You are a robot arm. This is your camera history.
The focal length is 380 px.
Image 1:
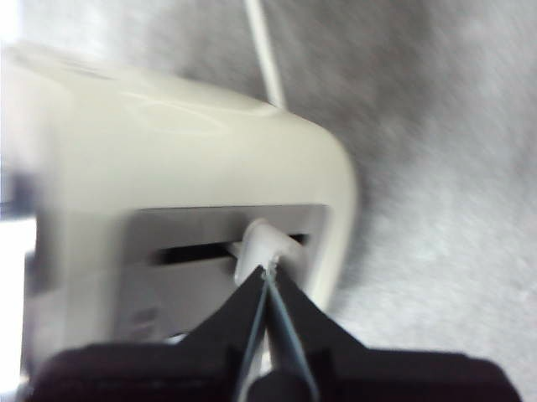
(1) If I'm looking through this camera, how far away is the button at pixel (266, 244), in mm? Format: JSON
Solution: {"estimate_mm": 136}
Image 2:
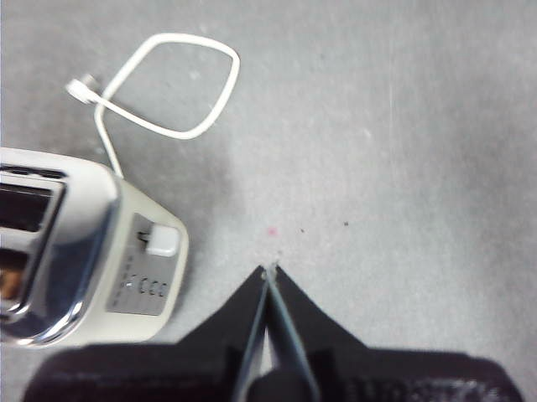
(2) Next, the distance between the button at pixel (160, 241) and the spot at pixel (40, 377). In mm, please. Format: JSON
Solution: {"estimate_mm": 271}
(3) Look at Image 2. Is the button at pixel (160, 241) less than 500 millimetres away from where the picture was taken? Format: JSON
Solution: {"estimate": true}
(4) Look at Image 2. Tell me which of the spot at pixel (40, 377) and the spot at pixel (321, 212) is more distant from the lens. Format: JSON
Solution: {"estimate": "spot at pixel (321, 212)"}
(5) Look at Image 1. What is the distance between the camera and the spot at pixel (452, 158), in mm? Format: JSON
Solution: {"estimate_mm": 185}
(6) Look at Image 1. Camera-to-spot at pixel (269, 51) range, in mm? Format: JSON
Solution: {"estimate_mm": 262}
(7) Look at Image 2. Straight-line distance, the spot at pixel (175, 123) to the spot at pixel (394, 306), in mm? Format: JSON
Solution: {"estimate_mm": 362}
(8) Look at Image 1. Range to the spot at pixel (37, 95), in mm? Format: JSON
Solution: {"estimate_mm": 105}
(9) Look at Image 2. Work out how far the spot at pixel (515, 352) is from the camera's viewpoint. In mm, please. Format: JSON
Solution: {"estimate_mm": 382}
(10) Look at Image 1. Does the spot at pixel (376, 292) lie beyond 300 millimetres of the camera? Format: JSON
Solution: {"estimate": false}
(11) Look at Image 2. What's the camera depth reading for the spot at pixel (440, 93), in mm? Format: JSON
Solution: {"estimate_mm": 484}
